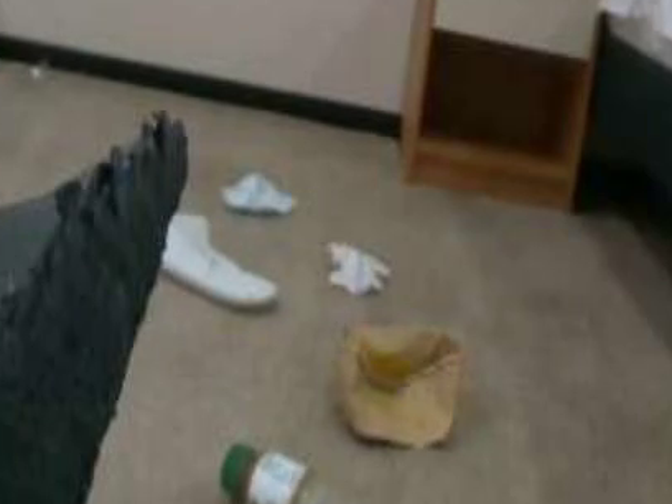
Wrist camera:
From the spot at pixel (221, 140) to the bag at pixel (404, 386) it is 3 feet.
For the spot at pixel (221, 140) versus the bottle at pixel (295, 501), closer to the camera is the bottle at pixel (295, 501).
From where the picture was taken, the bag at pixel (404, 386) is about 3 feet away.
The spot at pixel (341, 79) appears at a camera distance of 7 feet.
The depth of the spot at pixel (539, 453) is 3 feet.
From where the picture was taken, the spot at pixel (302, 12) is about 7 feet away.
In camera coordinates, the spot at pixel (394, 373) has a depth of 3 feet.
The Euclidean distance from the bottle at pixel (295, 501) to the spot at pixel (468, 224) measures 3 feet.
